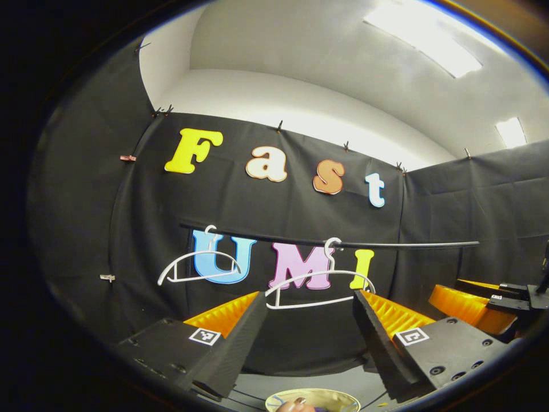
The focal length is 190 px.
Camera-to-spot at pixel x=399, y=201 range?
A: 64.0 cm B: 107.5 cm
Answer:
B
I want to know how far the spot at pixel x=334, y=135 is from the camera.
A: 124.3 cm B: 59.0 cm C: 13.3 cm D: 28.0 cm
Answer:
A
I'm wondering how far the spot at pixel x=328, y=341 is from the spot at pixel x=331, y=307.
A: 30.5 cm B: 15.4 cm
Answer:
A
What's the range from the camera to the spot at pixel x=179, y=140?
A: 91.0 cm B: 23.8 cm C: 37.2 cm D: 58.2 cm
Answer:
A
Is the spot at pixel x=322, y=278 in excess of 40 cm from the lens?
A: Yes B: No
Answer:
A
